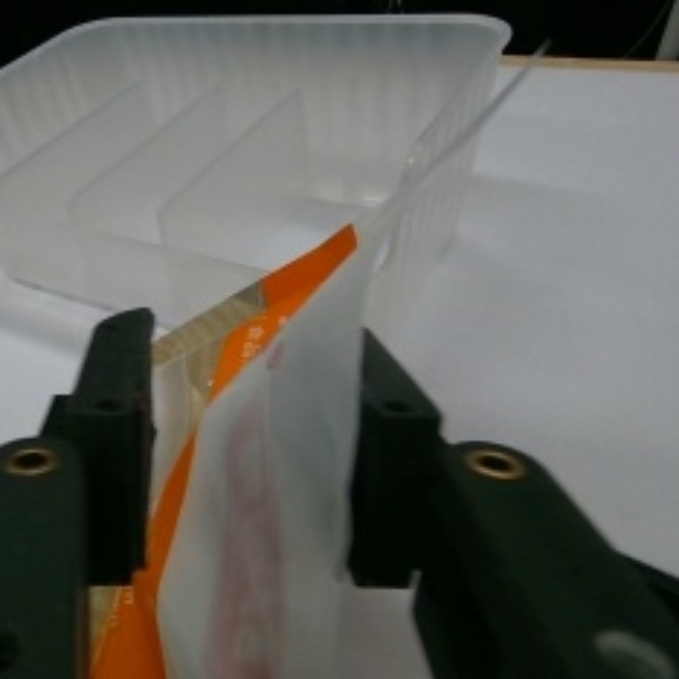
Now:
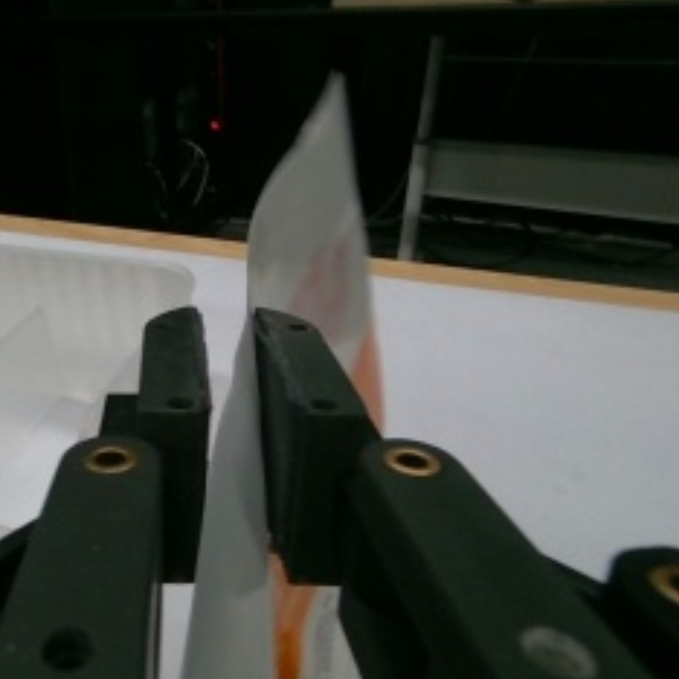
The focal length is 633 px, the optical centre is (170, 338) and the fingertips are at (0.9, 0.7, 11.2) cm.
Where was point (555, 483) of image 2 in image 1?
out of view
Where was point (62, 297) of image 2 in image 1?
[322, 73]
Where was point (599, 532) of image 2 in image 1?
out of view
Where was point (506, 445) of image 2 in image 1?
out of view
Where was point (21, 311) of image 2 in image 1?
[272, 96]
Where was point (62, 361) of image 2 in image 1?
[312, 156]
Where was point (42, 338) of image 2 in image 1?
[294, 126]
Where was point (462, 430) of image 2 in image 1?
out of view
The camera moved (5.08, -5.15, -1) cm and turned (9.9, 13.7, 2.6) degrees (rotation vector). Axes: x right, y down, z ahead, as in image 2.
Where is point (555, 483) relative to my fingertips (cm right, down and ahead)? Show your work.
Match in image 1: out of view, so can't triangulate
Estimated depth ≈ 28.9 cm
Right of the camera ≈ 17.8 cm
Down from the camera ≈ 6.7 cm
From the fingertips = (right, down, depth) − fingertips = (17.8, 6.7, 28.9) − (0.9, 0.7, 11.2) = (16.9, 6.0, 17.7) cm
Is that point where the fingertips would close? no
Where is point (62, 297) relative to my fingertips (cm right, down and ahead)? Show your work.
Match in image 1: (322, 73)
Lens distortion: small
With the camera's turn undone = (322, 73) rotated by (-9.9, -13.7, -2.6) degrees = (155, 196)
Parallax in y = 196 − 297 = -101 px
Pixels from centre = 196 − 338 = -142 px
Depth = (focal length × move down − pixels from centre × move ahead) ÷ parallax = (633 × (-5.15) − (-142) × (-1)) ÷ (-101) = (-3259.95 − 142) ÷ (-101) = -3401.95 ÷ (-101) = 33.7 cm
Right of the camera = (x − centre x) × depth ÷ focal length = (62 − 170) × 33.7 ÷ 633 = -5.7 cm
Down from the camera = (y − centre y) × depth ÷ focal length = (297 − 338) × 33.7 ÷ 633 = -2.2 cm
From the fingertips = (right, down, depth) − fingertips = (-5.7, -2.2, 33.7) − (0.9, 0.7, 11.2) = (-6.6, -2.9, 22.5) cm
Is that point where the fingertips would close? no
